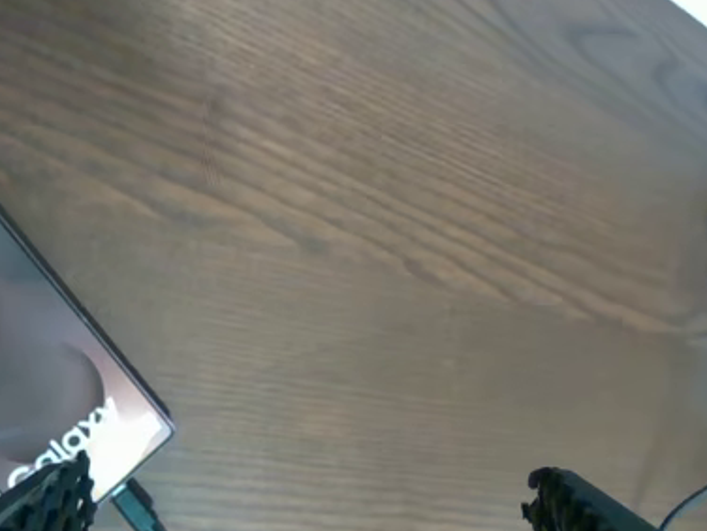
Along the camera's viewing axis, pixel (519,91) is 50.4 cm out.
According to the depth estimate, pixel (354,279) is 39.3 cm from the camera.
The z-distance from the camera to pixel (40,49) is 30.0 cm.
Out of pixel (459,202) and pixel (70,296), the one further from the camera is pixel (459,202).
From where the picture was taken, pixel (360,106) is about 41.1 cm away.
